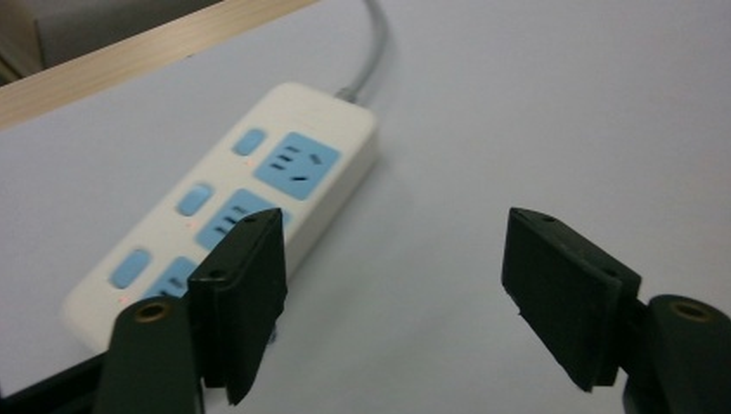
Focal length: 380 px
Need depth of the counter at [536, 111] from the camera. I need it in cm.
About 23.9 cm.
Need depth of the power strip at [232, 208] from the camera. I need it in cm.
About 18.1 cm.
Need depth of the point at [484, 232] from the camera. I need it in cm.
About 19.7 cm.
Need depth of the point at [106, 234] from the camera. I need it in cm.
About 21.5 cm.
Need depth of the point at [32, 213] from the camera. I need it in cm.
About 22.8 cm.
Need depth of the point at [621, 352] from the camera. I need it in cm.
About 7.0 cm.
